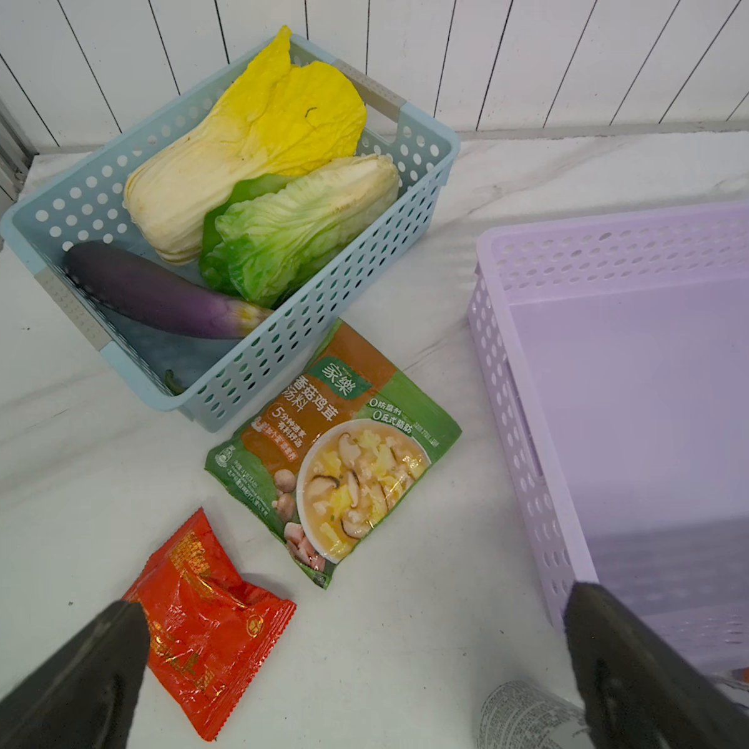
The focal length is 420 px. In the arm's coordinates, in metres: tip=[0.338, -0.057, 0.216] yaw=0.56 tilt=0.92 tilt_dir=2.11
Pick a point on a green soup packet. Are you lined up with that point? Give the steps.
Green soup packet: pixel (333, 454)
Going straight down, the gripper lands at: (327, 599)
Error right in the picture ≈ 0.005 m
Error up in the picture ≈ 0.089 m
Picture right, in the arm's axes = (cos(yaw), sin(yaw)) = (cos(0.56), sin(0.56)) = (0.847, 0.531)
Picture up, in the arm's axes = (-sin(yaw), cos(yaw)) = (-0.531, 0.847)
Move = error right * picture right + error up * picture up = 0.005 * (0.847, 0.531) + 0.089 * (-0.531, 0.847) = (-0.043, 0.078) m
Goal = tip + move = (0.338, -0.057) + (-0.043, 0.078) = (0.295, 0.021) m
Length of the move = sqrt((-0.043)^2 + 0.078^2) = 0.089 m
Lined up (within 0.02 m)? 0.089 >= 0.02, so no
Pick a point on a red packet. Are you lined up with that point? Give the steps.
Red packet: pixel (211, 621)
Going straight down, the gripper lands at: (327, 599)
Error right in the picture ≈ -0.073 m
Error up in the picture ≈ -0.011 m
Picture right, in the arm's axes = (cos(yaw), sin(yaw)) = (cos(0.56), sin(0.56)) = (0.847, 0.531)
Picture up, in the arm's axes = (-sin(yaw), cos(yaw)) = (-0.531, 0.847)
Move = error right * picture right + error up * picture up = -0.073 * (0.847, 0.531) + (-0.011) * (-0.531, 0.847) = (-0.056, -0.048) m
Goal = tip + move = (0.338, -0.057) + (-0.056, -0.048) = (0.282, -0.105) m
Length of the move = sqrt((-0.056)^2 + (-0.048)^2) = 0.074 m
Lined up (within 0.02 m)? 0.074 >= 0.02, so no
